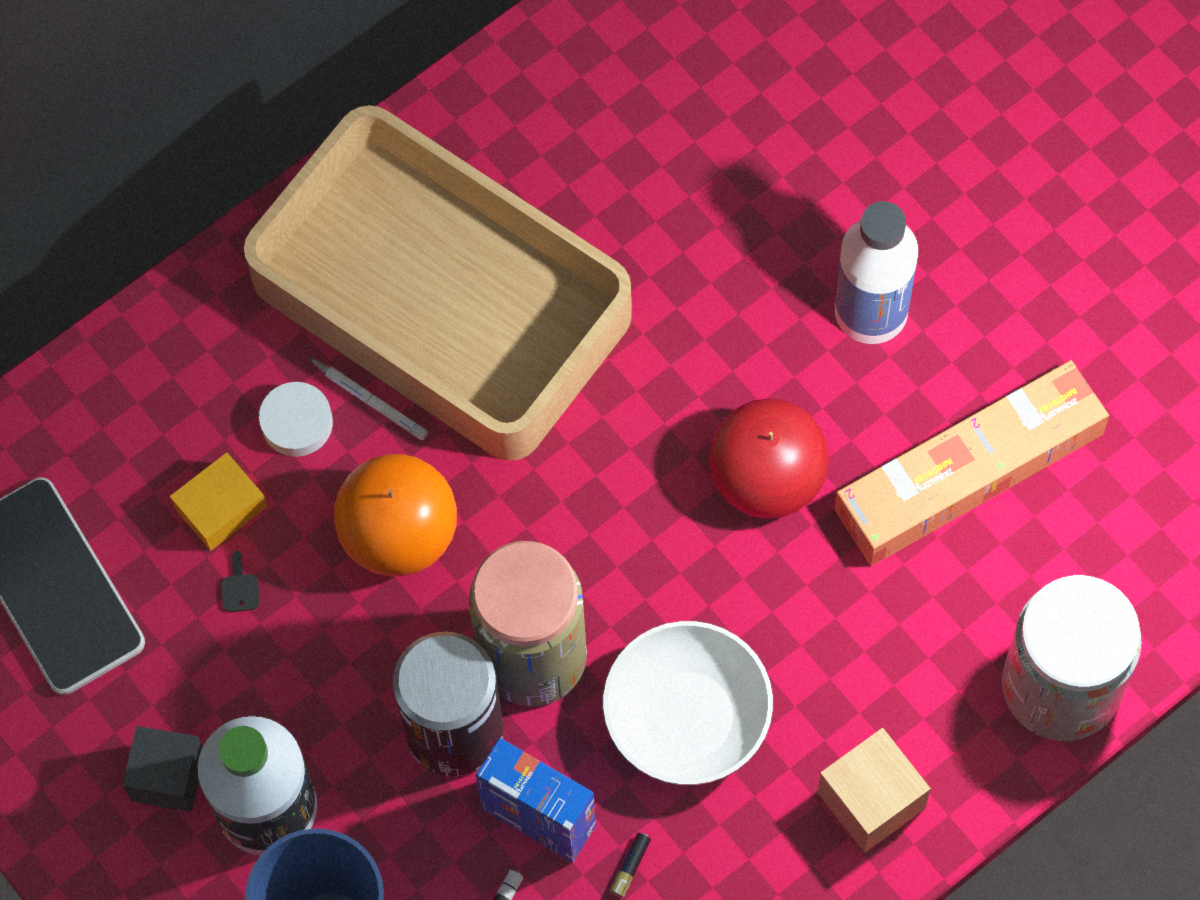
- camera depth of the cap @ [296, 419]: 8.0 feet
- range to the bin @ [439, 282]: 8.2 feet
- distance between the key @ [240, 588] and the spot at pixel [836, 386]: 1.4 feet
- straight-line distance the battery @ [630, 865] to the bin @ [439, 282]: 1.5 feet
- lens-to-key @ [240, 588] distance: 7.9 feet
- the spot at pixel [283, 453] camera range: 8.0 feet
